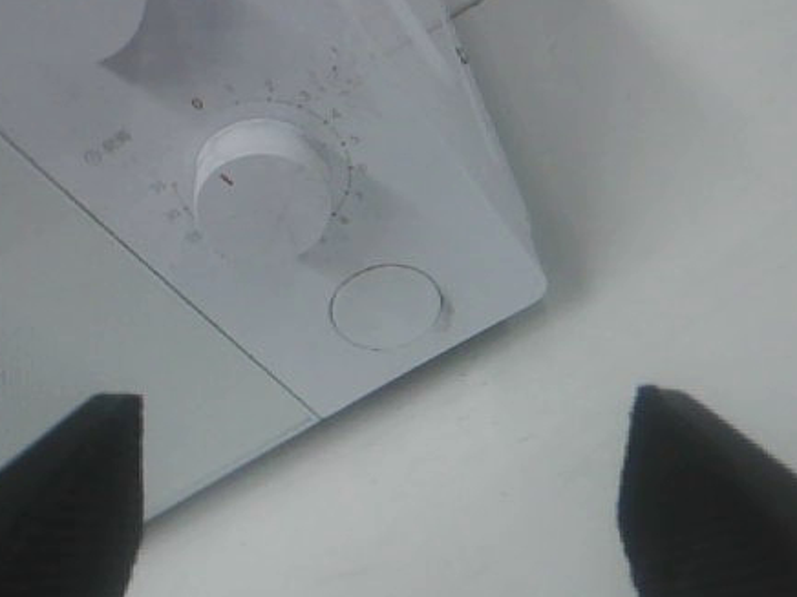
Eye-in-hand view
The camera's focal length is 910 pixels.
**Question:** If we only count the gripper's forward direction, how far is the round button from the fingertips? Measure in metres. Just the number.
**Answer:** 0.156

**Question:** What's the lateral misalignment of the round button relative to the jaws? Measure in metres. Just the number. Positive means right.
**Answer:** 0.005

